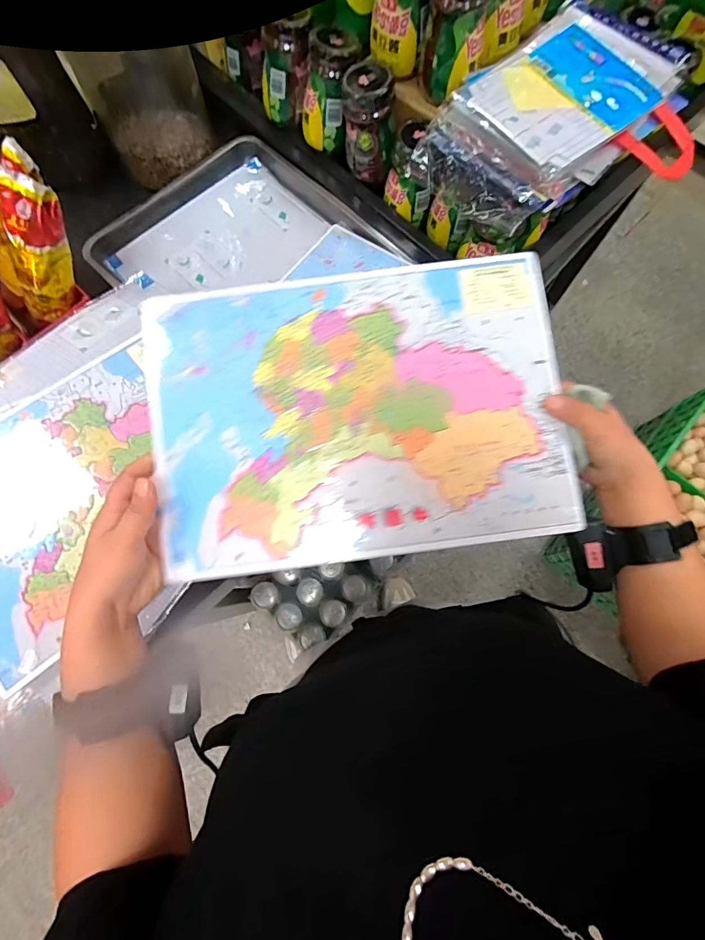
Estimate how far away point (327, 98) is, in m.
0.661
